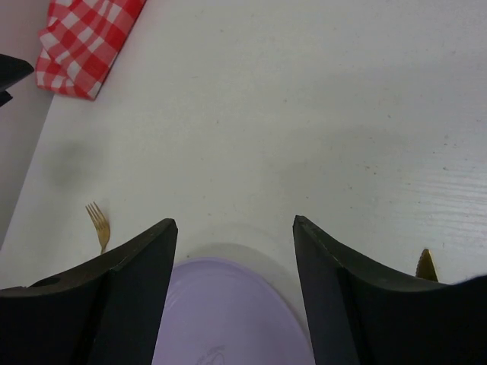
Ignoring the half of the frame that the fork seen at 100,222 is missing from, which half remains to look at, left or right?
Answer: left
If this photo were printed on thin paper and viewed from the printed side, on which side would the fork seen at 100,222 be: right or left?
Answer: left
